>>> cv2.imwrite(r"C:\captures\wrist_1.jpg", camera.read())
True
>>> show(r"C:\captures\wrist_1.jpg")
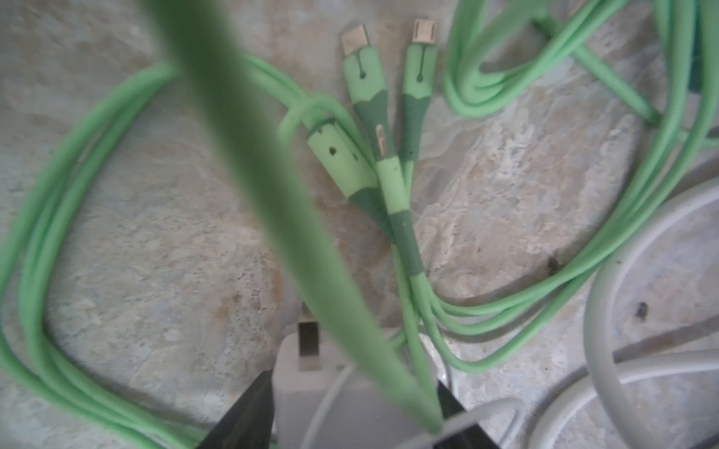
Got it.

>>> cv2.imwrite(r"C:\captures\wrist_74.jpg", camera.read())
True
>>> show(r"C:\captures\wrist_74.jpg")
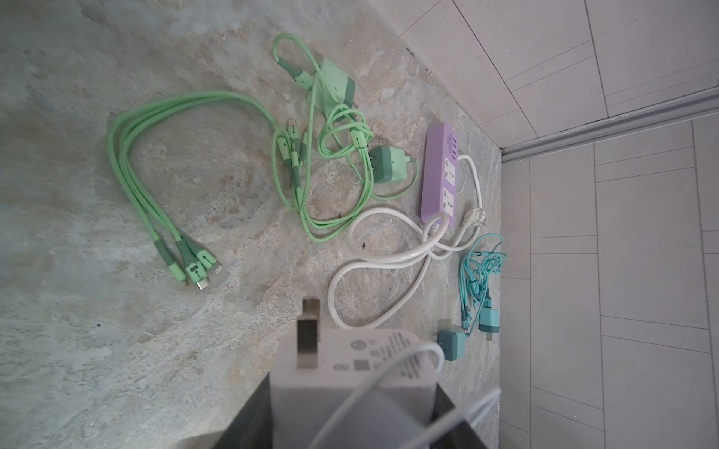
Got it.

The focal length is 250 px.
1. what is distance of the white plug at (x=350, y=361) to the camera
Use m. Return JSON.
{"answer_m": 0.072}
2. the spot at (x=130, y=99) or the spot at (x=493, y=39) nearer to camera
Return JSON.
{"answer": "spot at (x=130, y=99)"}
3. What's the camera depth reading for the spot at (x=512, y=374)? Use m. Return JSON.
{"answer_m": 0.628}
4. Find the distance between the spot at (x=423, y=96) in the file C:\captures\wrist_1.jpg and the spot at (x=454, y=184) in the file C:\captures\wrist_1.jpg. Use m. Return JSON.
{"answer_m": 0.030}
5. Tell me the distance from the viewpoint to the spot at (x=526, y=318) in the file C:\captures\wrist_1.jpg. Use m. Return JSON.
{"answer_m": 0.104}
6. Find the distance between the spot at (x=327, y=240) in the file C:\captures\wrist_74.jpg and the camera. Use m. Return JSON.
{"answer_m": 0.284}
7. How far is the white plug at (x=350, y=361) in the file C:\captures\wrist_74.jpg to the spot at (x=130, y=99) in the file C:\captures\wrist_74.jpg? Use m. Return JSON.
{"answer_m": 0.225}
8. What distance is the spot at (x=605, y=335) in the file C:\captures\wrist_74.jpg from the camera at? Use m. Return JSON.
{"answer_m": 0.521}
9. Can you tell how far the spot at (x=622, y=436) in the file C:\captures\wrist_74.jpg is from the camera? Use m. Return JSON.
{"answer_m": 0.487}
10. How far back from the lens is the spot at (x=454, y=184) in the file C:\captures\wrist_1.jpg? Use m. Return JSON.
{"answer_m": 0.090}
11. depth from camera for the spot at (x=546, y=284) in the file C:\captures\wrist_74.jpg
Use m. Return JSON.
{"answer_m": 0.601}
